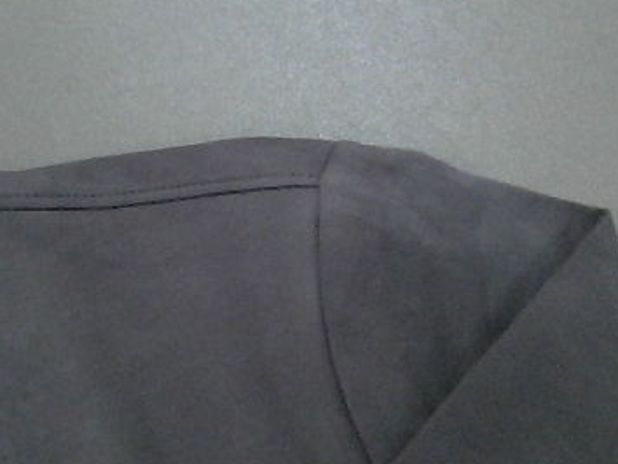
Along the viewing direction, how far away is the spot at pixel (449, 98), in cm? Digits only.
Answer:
21.6
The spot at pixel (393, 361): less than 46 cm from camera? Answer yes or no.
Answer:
yes
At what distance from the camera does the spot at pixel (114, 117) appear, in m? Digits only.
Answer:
0.222
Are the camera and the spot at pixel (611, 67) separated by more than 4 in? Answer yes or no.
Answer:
yes
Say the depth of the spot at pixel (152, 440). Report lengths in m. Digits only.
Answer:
0.197
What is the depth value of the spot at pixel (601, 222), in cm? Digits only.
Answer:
20.3
